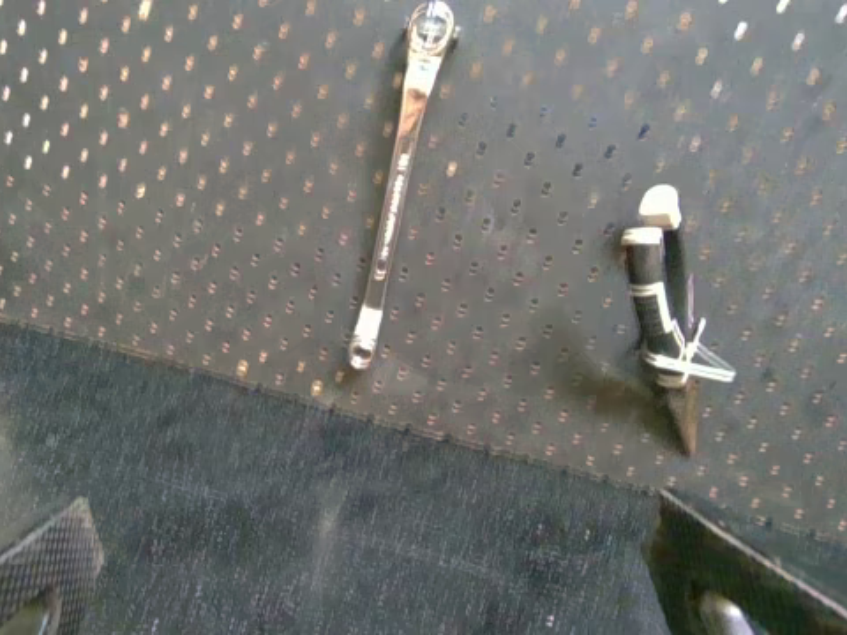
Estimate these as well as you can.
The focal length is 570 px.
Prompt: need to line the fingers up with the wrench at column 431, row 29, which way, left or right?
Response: right

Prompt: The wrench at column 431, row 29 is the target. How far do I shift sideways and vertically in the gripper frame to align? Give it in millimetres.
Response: 20mm right and 77mm up

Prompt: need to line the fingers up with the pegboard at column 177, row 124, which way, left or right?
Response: left

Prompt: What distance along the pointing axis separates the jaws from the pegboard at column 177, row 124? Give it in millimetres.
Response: approx. 271mm

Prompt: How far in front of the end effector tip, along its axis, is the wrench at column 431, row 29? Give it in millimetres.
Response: approx. 250mm

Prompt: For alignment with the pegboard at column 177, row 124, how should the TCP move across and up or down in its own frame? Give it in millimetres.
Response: 124mm left and 27mm up

